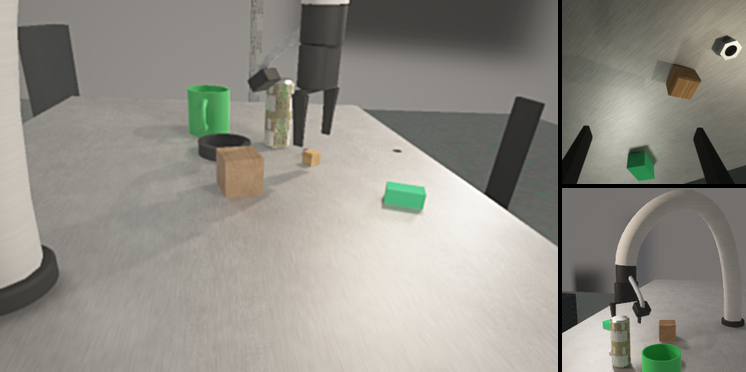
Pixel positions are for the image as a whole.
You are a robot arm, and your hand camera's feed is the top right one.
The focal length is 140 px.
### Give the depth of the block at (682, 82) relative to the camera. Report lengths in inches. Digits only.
5.1

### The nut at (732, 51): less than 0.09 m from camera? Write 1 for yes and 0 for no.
0

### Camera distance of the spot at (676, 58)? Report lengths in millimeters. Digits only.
141

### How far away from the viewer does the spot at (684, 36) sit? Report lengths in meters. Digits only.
0.128

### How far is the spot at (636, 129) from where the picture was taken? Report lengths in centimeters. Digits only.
20.5

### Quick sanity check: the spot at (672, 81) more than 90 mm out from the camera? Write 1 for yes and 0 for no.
1

